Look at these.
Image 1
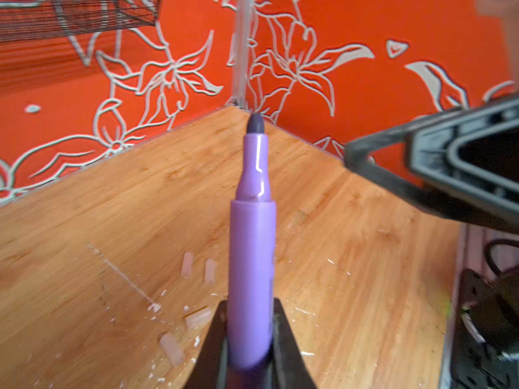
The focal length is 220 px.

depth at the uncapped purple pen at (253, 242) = 64 mm.
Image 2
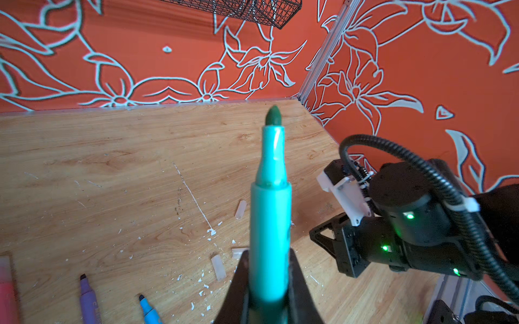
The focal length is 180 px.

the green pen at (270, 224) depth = 63 mm.
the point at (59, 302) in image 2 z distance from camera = 236 mm.
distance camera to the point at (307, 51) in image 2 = 709 mm.
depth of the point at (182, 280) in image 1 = 348 mm.
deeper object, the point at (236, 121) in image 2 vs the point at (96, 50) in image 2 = The point at (236, 121) in image 2.
